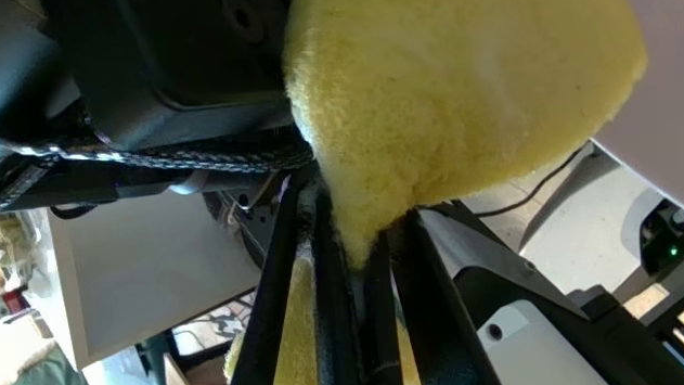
What's the range from the camera to point (151, 229) in centimetres? Leave out the unit.
213
Which is closer to where the photo was taken from, point (487, 286) or point (182, 287)?
point (487, 286)
Out of point (569, 343) and point (216, 285), which one is the farther away?
point (216, 285)
Next: point (84, 321) or point (580, 331), which is closer to the camera?
point (580, 331)
Calculate the distance from point (580, 331) to point (151, 229). (in centimetres) Leave out the unit.
183
What's the length of the vector from point (569, 343) to point (182, 287) in centimetres? Leave out the unit.
173
